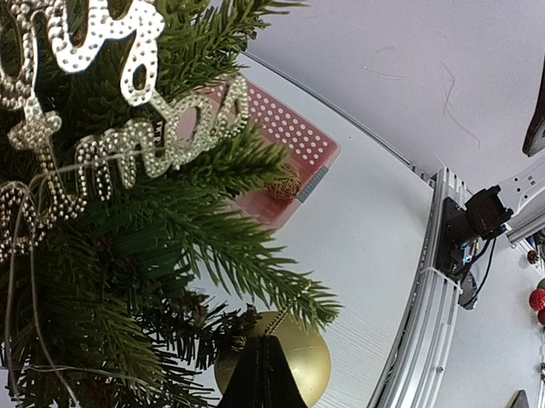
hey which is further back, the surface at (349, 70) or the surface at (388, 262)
the surface at (349, 70)

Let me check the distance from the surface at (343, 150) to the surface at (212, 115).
approx. 530 mm

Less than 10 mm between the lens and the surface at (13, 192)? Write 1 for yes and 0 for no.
0

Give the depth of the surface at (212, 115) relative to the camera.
approx. 63 mm

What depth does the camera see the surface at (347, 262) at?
approx. 427 mm

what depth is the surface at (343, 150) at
approx. 559 mm

